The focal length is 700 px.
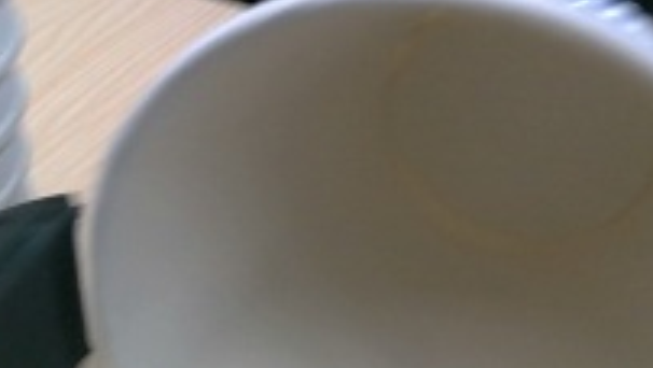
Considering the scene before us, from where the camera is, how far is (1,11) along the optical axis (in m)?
0.13

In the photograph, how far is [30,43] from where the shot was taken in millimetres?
437

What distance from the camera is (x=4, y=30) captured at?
13.4cm

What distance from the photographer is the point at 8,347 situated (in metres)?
0.07
